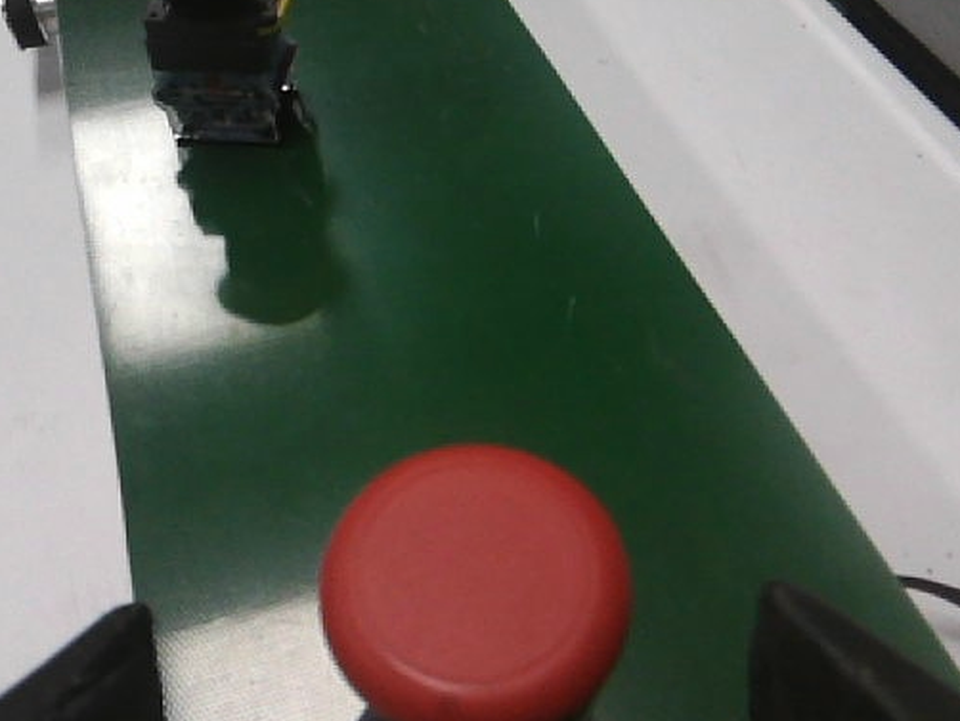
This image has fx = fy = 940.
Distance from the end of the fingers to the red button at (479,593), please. Distance is 0.9 centimetres.
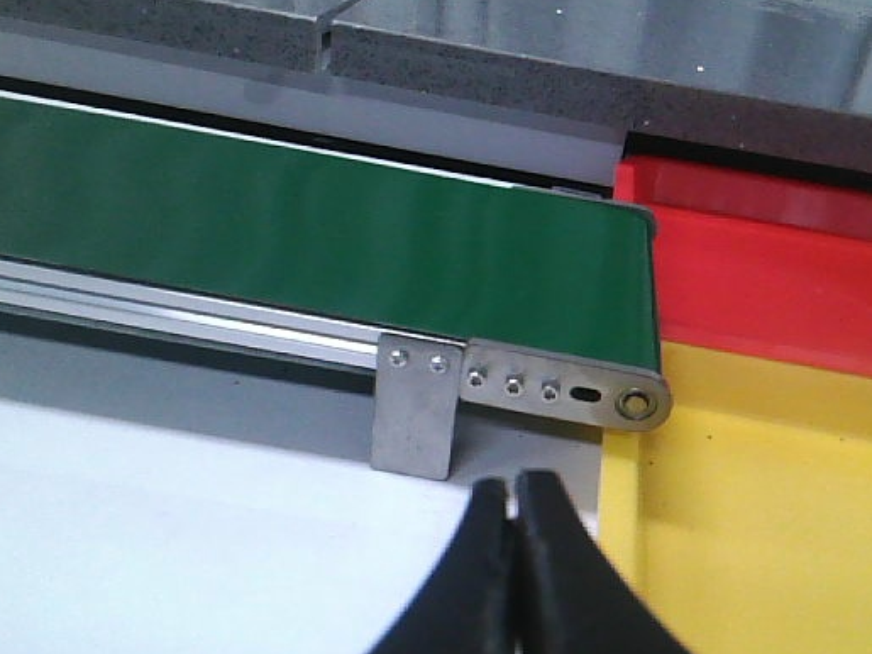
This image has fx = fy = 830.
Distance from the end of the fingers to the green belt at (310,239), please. Distance is 27.4 centimetres.
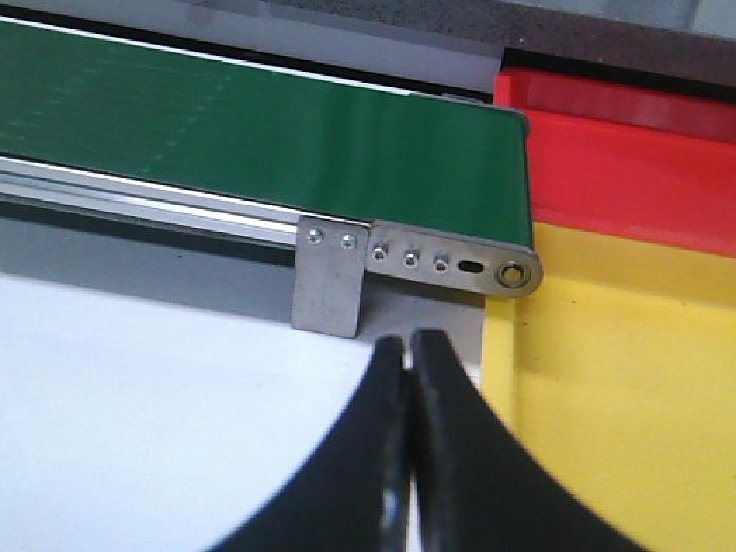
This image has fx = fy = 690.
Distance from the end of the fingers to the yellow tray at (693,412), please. Distance is 26.9 centimetres.
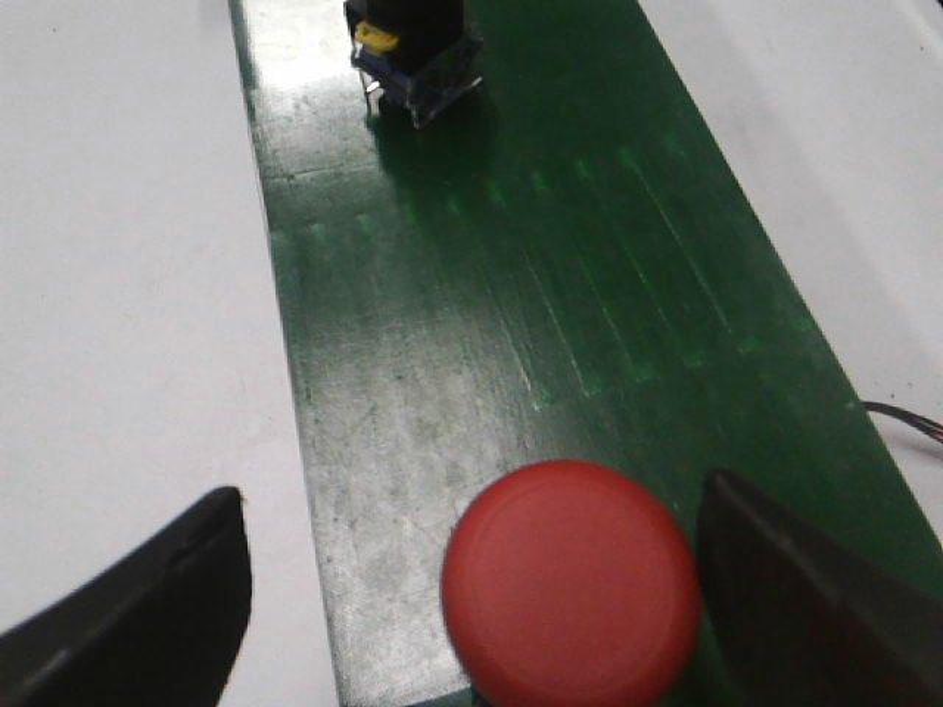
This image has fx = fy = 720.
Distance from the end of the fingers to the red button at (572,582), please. Distance is 1.6 centimetres.
